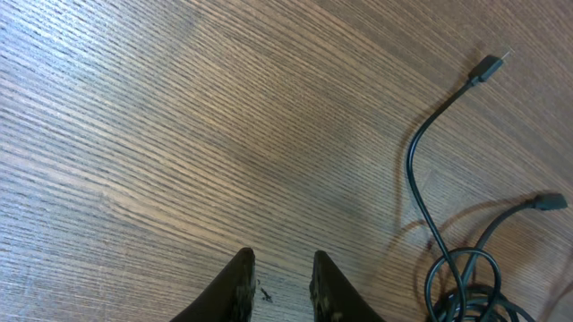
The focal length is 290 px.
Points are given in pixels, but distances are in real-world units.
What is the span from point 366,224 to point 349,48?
104 millimetres

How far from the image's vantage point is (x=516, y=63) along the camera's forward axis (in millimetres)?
195

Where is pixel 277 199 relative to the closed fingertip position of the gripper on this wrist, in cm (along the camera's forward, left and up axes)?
(6.4, 0.5, 1.3)

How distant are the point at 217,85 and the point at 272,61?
0.099 ft

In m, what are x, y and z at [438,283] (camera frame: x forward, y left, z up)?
(0.210, -0.110, -0.089)

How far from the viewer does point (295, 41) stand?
0.146 meters

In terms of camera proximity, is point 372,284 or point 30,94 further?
point 372,284

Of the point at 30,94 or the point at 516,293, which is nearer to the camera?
the point at 30,94

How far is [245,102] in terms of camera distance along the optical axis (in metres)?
0.144

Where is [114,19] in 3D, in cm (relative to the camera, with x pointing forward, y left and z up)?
(12.1, 7.3, 6.0)

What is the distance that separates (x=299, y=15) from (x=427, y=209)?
0.471 ft

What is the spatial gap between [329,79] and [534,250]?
23.5cm

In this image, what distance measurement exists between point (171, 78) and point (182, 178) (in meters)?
0.047

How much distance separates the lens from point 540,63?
20.2 centimetres

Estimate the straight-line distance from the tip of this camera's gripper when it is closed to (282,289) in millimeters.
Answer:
86

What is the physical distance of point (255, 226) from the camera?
0.158m

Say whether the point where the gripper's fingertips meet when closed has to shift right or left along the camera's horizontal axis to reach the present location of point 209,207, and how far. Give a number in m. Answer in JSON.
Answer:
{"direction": "left", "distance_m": 0.039}

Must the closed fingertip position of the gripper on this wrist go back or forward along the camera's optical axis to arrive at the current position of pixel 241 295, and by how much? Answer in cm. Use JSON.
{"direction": "back", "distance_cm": 2.1}

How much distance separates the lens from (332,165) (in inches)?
6.51

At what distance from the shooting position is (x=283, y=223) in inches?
6.40

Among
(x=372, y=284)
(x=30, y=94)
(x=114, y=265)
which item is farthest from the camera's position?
(x=372, y=284)

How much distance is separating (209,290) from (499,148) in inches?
8.75

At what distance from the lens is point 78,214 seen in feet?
0.426

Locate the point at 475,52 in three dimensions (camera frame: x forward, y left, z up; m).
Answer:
(0.183, -0.120, 0.070)

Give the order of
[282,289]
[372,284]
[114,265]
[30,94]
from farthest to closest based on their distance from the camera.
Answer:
[372,284] > [282,289] > [114,265] > [30,94]

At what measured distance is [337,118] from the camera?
0.528 ft

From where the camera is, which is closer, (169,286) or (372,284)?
(169,286)
